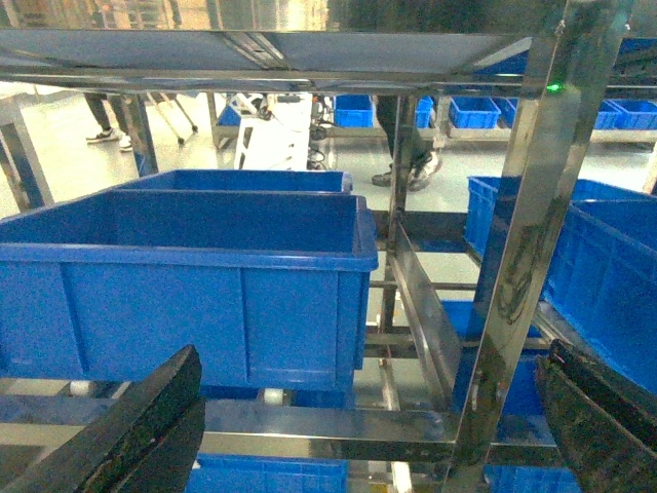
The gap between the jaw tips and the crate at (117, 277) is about 0.407 m.
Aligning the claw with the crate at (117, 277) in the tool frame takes 0.237 m to the left and 0.167 m down.
